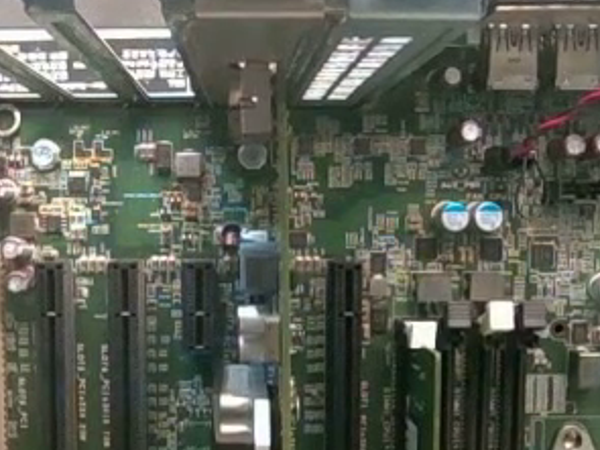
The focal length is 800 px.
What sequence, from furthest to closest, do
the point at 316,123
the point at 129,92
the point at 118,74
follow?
the point at 316,123
the point at 129,92
the point at 118,74

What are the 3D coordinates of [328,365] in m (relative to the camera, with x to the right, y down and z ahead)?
(0.008, 0.040, 0.228)

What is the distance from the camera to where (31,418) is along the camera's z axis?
8.78 inches

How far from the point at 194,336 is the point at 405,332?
0.06 m

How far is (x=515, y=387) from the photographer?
0.23m

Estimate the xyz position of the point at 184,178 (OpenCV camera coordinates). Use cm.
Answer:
(-3.3, -1.3, 22.6)

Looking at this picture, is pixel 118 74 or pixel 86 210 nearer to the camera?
pixel 118 74

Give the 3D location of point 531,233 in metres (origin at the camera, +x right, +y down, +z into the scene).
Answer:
(0.066, 0.003, 0.234)

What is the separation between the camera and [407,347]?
0.22 m

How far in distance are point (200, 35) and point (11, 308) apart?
12.4 centimetres

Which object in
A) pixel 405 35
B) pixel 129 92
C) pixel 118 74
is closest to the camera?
pixel 405 35

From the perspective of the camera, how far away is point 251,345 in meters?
0.17

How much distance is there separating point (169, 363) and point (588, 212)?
128mm

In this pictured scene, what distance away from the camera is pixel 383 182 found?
0.756 feet

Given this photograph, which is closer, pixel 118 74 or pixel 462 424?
pixel 118 74

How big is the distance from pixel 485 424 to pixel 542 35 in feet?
0.36

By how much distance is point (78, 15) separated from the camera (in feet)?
0.40

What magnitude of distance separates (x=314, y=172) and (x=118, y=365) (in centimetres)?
7.8

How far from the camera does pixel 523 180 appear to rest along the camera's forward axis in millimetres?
233

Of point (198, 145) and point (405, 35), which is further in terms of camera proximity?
point (198, 145)

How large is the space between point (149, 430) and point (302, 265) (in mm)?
65

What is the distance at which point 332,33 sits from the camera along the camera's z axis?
134 millimetres

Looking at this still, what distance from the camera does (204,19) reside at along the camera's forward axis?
121mm
